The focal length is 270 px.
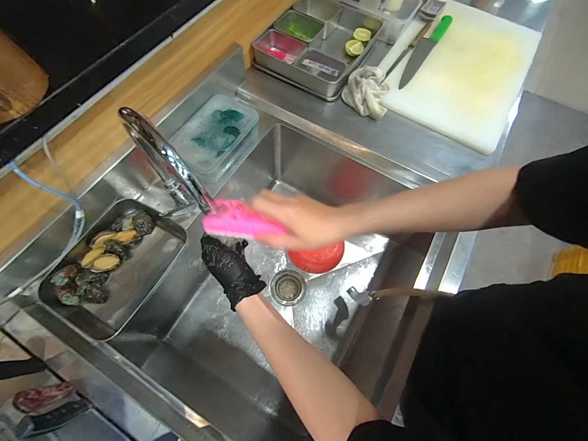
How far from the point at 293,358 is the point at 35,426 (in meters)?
0.36

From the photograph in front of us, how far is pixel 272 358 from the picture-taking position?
1.166ft

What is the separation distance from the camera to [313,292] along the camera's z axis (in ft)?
2.89

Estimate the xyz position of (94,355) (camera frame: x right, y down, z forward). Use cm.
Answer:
(-36.8, 25.0, 50.1)

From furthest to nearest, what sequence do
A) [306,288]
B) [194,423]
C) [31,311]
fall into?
[306,288]
[31,311]
[194,423]

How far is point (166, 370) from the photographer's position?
65.4cm

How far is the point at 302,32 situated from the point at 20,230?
0.91m

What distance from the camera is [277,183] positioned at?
1029 mm

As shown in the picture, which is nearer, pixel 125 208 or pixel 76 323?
pixel 76 323

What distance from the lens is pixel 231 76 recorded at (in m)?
0.80

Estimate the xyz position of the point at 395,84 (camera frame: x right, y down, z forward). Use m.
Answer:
(0.298, -0.400, 0.799)

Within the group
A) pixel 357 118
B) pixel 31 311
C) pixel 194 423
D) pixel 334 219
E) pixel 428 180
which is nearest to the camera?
pixel 334 219

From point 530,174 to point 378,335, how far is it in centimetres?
65.5

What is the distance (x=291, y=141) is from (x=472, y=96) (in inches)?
22.88

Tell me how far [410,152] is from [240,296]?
0.60 m

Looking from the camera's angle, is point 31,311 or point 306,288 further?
point 306,288

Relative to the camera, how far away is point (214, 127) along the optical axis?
2.195 ft

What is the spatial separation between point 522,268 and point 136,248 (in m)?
1.70

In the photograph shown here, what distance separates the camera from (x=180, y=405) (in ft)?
1.62

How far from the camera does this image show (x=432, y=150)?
29.30 inches

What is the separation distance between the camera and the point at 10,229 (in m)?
0.47

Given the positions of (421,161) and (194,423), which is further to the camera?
(421,161)

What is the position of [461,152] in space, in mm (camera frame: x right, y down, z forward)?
(461, -186, 746)
